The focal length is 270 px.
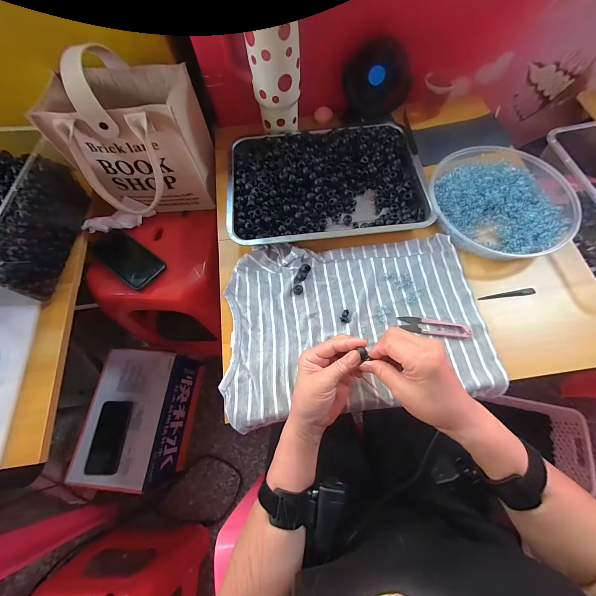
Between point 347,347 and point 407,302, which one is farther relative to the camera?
point 407,302

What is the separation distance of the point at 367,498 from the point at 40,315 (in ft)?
2.08

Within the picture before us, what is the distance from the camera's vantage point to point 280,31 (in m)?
0.40

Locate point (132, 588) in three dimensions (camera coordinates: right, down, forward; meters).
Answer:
(-0.335, 0.588, 0.553)

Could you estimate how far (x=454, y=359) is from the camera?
390mm

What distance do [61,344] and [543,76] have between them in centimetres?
111.5

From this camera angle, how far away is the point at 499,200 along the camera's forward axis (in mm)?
467

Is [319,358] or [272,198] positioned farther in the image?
[272,198]

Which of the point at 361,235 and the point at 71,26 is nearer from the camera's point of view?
the point at 361,235

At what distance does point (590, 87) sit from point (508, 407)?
85.1 centimetres

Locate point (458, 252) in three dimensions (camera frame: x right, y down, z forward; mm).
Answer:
(268, -77, 455)

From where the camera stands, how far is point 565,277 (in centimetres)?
43.3

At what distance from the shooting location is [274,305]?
0.43 meters

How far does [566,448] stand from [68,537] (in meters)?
1.29

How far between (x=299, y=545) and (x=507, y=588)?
201mm

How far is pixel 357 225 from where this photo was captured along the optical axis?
1.566 ft

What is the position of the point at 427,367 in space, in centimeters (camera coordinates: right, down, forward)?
(12.4, 6.6, 26.3)

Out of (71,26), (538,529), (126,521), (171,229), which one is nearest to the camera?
(538,529)

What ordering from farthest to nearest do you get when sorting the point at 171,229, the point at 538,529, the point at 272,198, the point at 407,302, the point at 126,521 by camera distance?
the point at 126,521
the point at 171,229
the point at 272,198
the point at 407,302
the point at 538,529

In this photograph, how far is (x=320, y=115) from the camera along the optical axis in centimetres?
58.1

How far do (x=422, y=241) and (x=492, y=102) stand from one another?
460mm

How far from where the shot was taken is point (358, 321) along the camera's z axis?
16.35 inches

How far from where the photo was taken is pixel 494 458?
26.4 cm
